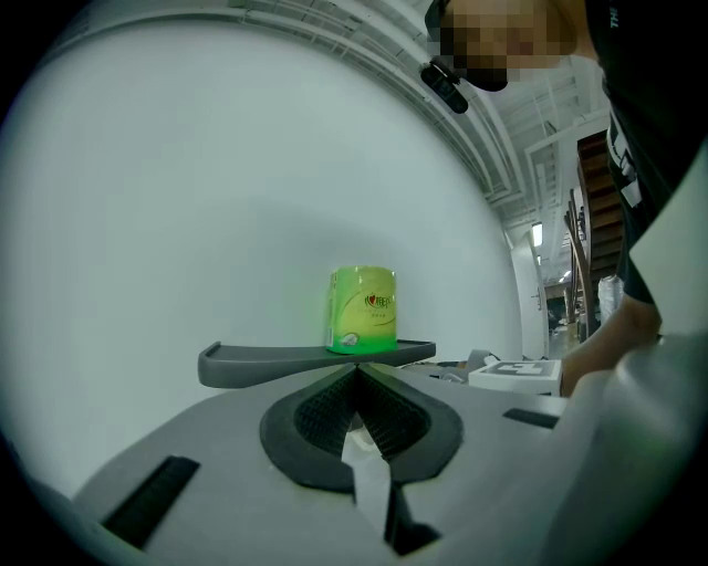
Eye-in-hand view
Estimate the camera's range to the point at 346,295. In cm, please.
19.3 centimetres
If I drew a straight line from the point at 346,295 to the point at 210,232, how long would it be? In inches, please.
7.8 inches
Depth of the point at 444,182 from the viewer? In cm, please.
71.4 centimetres
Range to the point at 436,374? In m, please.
0.143 metres
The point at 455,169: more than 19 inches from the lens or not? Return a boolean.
true
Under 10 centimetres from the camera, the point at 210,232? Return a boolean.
false
